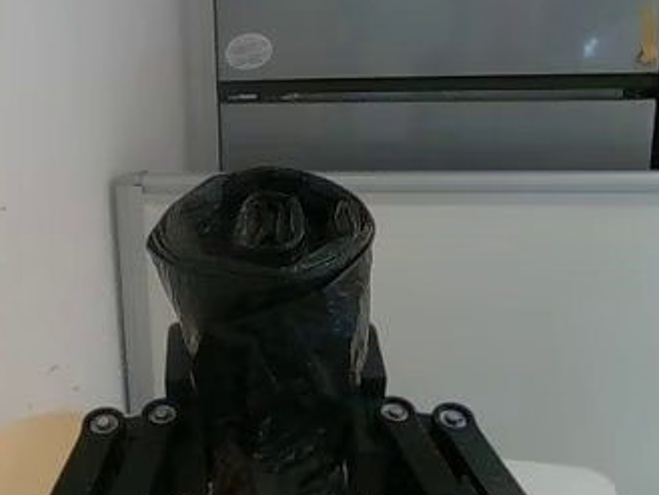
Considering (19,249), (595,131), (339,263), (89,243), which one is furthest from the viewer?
(595,131)

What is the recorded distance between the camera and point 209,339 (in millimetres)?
150

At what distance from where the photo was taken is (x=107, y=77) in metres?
0.705

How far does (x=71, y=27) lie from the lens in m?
0.636

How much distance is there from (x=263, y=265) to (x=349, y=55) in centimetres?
98.0

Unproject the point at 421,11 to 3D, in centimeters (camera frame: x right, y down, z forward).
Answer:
(12.2, -31.6, 107.0)

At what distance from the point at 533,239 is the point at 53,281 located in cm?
41.8

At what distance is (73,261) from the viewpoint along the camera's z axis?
2.184 feet

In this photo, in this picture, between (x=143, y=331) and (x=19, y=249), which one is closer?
(x=19, y=249)

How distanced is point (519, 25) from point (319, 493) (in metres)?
1.000

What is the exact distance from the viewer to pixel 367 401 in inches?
6.41

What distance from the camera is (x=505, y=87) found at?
1.094 metres

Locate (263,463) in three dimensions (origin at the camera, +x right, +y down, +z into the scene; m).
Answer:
(-0.013, 0.043, 0.158)

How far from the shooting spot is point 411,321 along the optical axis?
0.747 m

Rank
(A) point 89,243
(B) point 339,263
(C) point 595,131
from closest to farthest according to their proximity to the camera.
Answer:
1. (B) point 339,263
2. (A) point 89,243
3. (C) point 595,131

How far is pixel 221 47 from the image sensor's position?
106.0 cm

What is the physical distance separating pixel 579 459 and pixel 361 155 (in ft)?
1.740

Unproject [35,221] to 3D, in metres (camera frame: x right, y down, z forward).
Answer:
(-0.231, -0.021, 0.602)

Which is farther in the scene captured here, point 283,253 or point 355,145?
point 355,145

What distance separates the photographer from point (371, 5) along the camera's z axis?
1072 mm

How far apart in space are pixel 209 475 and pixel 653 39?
3.452ft

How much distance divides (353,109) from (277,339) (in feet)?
3.247

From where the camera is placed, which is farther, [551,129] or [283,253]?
[551,129]
